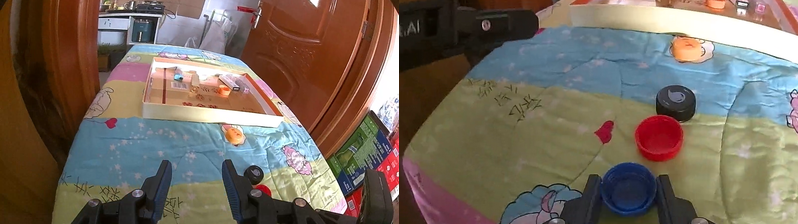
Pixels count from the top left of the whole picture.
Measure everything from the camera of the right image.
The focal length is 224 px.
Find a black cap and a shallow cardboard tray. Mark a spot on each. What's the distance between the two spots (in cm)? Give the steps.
Black cap: pixel (675, 103), depth ≈ 15.5 cm
Shallow cardboard tray: pixel (685, 22), depth ≈ 22.5 cm
Difference across the image ≈ 10.2 cm
Depth difference = 22.5 − 15.5 = 7.0 cm
Distance = √(difference across the image² + depth difference²) = √(10.2² + 7.0²) = 12.4 cm
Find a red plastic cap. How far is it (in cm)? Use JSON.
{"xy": [659, 138], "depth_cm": 14.6}
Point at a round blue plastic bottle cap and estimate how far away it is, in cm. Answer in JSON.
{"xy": [628, 193], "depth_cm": 12.2}
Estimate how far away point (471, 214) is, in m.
0.120
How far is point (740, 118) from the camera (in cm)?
15.5
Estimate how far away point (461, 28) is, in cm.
6.4
